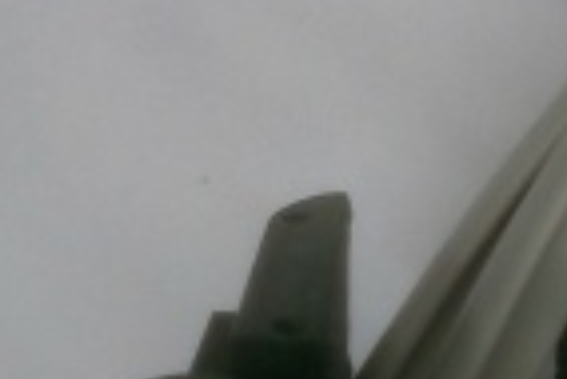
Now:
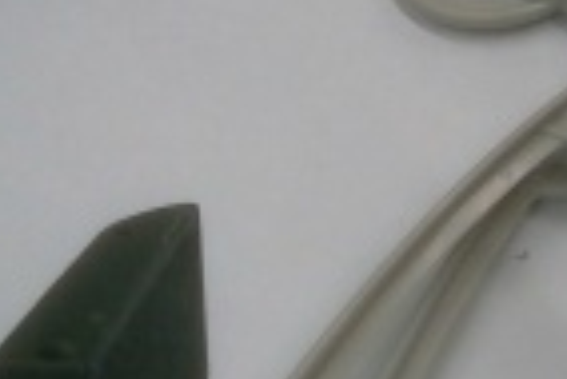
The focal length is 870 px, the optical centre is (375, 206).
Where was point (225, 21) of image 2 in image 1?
out of view
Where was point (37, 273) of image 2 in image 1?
out of view
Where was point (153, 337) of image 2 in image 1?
on the gripper
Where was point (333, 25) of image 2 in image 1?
out of view
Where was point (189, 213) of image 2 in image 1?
on the gripper
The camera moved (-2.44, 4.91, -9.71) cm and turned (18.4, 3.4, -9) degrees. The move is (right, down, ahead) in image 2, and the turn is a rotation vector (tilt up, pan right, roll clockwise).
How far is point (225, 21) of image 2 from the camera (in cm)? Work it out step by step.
In image 1: out of view, so can't triangulate
Depth ~ 27.0 cm
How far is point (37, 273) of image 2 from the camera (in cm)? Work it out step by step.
In image 1: out of view, so can't triangulate
Depth ~ 23.2 cm
